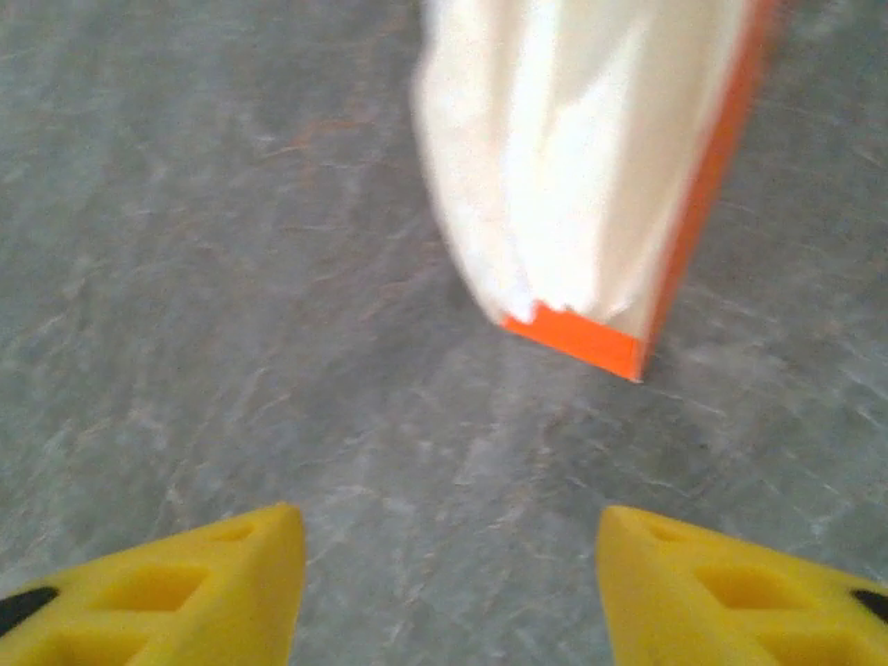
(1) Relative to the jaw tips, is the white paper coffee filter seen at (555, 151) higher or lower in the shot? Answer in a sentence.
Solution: The white paper coffee filter seen at (555, 151) is higher in the shot.
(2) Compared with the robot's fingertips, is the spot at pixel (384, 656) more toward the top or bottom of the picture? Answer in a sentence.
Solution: The spot at pixel (384, 656) is closer to the bottom edge than the robot's fingertips.
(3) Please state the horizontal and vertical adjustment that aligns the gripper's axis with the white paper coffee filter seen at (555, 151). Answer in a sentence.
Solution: You'd go 0.025 meters right and 0.053 meters up.
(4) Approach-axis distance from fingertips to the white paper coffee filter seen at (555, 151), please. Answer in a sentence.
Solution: The white paper coffee filter seen at (555, 151) is 0.069 meters ahead.
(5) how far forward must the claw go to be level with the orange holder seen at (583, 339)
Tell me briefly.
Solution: Approximately 0.103 meters.
